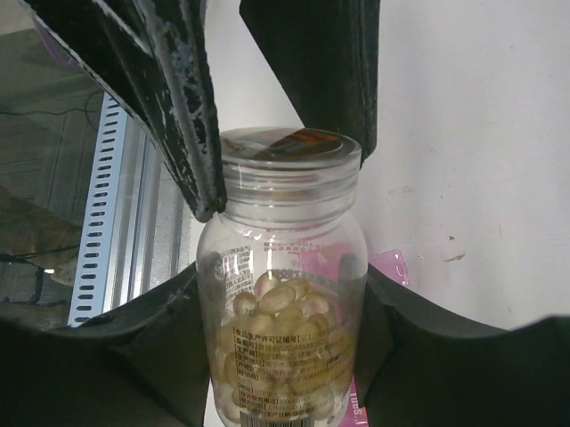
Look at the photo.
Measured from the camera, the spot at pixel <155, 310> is 3.3 in away.
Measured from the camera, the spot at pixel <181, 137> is 2.8 in away.
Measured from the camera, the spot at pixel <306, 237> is 3.3 in away.
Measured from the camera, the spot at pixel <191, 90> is 2.6 in away.
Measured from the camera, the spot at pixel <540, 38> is 12.0 in away.
